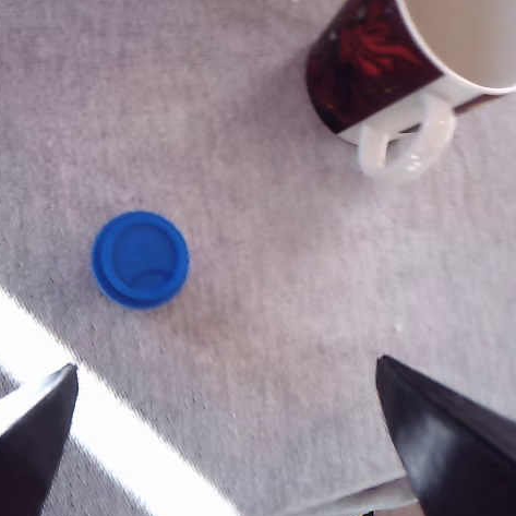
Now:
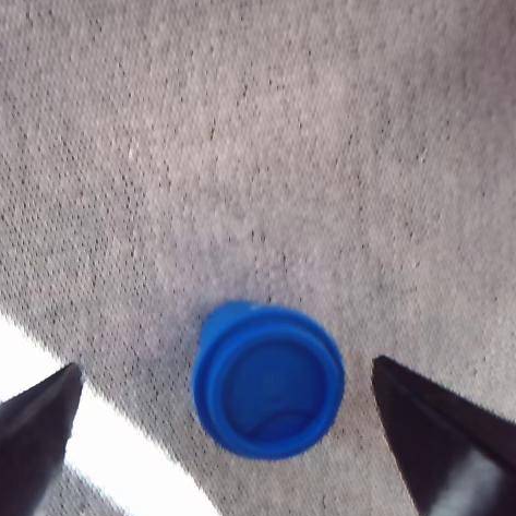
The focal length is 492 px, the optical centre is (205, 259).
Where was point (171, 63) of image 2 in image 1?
[77, 93]
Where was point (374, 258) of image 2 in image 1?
[215, 220]
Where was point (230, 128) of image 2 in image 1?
[116, 132]
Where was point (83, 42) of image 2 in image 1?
[20, 76]
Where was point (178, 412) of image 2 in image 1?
[82, 326]
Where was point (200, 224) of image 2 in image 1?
[97, 190]
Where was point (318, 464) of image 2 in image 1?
[189, 369]
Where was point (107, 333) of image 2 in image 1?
[30, 261]
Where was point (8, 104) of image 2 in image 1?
out of view
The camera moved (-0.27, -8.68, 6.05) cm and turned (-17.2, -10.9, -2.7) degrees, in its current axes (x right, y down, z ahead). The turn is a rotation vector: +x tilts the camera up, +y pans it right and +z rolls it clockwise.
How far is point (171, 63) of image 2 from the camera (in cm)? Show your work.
Same point in image 1: (77, 93)
Lens distortion: small
Without the rotation = (77, 93) rotated by (17.2, 10.9, 2.7) degrees = (174, -92)
Disparity in y = -92 - 63 = -155 px
Pixels from centre = -92 - 259 = -351 px
Depth = (focal length * move down - pixels from centre * move ahead) / disparity = (492 * (-8.68) - (-351) * 6.05) / (-155) = (-4270.56 - (-2123.55)) / (-155) = -2147.01 / (-155) = 13.9 cm
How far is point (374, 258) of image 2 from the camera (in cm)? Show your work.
Same point in image 1: (215, 220)
Lens distortion: small
Without the rotation = (215, 220) rotated by (17.2, 10.9, 2.7) degrees = (321, 63)
Disparity in y = 63 - 258 = -195 px
Pixels from centre = 63 - 259 = -196 px
Depth = (focal length * move down - pixels from centre * move ahead) / disparity = (492 * (-8.68) - (-196) * 6.05) / (-195) = (-4270.56 - (-1185.8)) / (-195) = -3084.76 / (-195) = 15.8 cm
